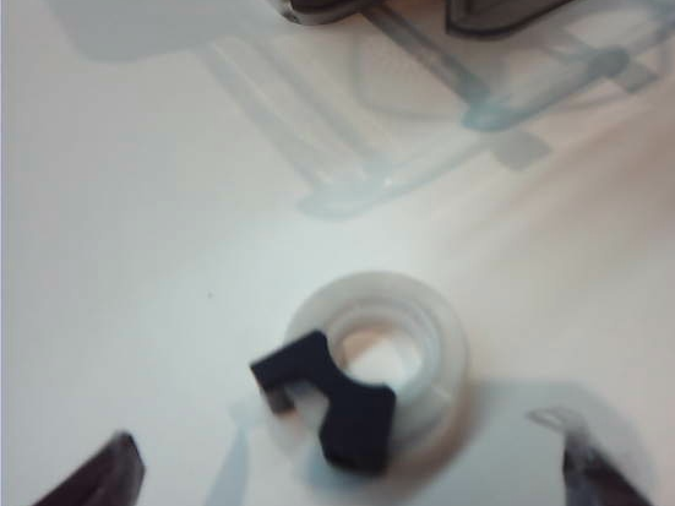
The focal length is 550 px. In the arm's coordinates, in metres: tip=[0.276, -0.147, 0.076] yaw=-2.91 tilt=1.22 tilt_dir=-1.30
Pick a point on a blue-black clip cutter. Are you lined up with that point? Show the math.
Blue-black clip cutter: at (357, 424)
Going straight down, the gripper lands: below the picture
Error right in the picture ~ -0.004 m
Error up in the picture ~ 0.017 m
Picture right, in the arm's axes = (cos(yaw), sin(yaw)) = (cos(-2.91), sin(-2.91)) = (-0.973, -0.230)
Picture up, in the arm's axes = (-sin(yaw), cos(yaw)) = (0.230, -0.973)
Move = error right * picture right + error up * picture up = -0.004 * (-0.973, -0.230) + 0.017 * (0.230, -0.973) = (0.008, -0.016) m
Goal = tip + move = (0.276, -0.147) + (0.008, -0.016) = (0.284, -0.163) m
Distance to move = sqrt(0.008**2 + (-0.016)**2) = 0.018 m
Lined up (within 0.02 m)? 0.018 < 0.02, so yes
